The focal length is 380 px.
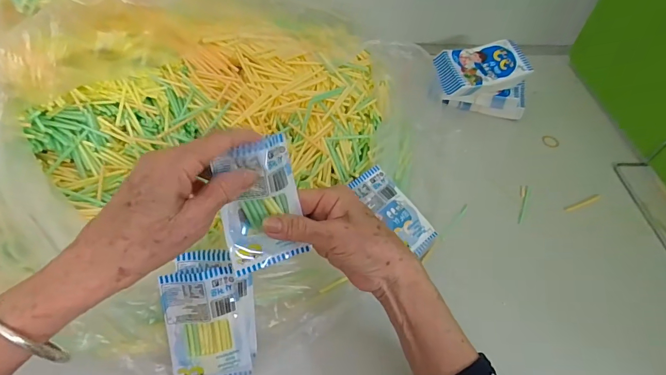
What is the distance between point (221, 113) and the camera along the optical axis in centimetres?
46.3

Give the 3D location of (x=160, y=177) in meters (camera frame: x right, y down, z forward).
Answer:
(-0.102, -0.006, 0.224)

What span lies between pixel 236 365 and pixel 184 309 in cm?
6.9

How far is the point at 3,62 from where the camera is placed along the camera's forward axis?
0.326 meters

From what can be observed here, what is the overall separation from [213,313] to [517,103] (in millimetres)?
468

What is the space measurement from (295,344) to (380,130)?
0.267 metres

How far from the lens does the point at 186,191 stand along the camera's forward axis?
0.239 metres

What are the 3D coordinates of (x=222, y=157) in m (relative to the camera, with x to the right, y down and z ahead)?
(-0.082, -0.022, 0.282)

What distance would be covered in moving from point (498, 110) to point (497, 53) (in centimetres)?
7.6

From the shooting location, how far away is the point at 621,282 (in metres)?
0.500

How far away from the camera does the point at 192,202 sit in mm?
241

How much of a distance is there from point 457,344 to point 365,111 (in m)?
0.314

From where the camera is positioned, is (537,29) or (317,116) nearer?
(317,116)

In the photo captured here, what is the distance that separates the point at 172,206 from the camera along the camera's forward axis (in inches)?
8.95

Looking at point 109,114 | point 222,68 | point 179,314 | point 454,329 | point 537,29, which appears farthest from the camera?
point 537,29

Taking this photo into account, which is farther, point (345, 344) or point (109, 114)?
point (109, 114)

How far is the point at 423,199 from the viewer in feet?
1.531

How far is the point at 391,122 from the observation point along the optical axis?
0.486 m

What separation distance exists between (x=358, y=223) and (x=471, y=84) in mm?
308

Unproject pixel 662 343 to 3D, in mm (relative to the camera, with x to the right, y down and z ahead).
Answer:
(403, 190, 464)

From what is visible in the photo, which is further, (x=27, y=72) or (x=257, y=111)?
(x=257, y=111)

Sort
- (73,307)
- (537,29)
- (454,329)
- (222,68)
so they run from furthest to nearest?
(537,29)
(222,68)
(454,329)
(73,307)

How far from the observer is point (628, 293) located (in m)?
0.495
